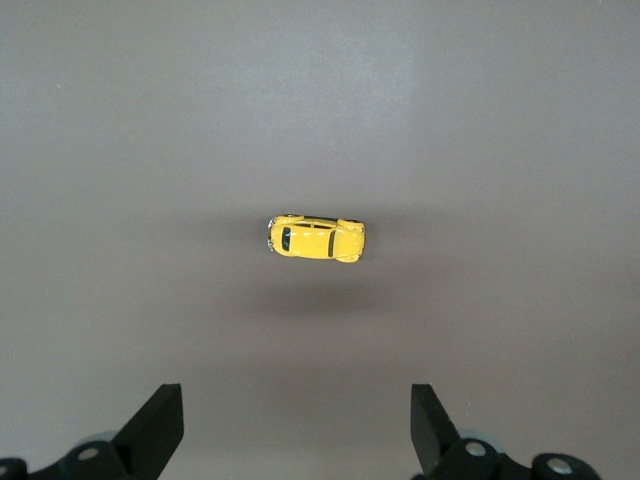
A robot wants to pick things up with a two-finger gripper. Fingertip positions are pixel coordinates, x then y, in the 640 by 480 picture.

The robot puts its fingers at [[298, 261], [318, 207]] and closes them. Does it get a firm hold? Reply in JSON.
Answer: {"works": true}

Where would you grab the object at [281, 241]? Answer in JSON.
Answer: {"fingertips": [[314, 261], [320, 209]]}

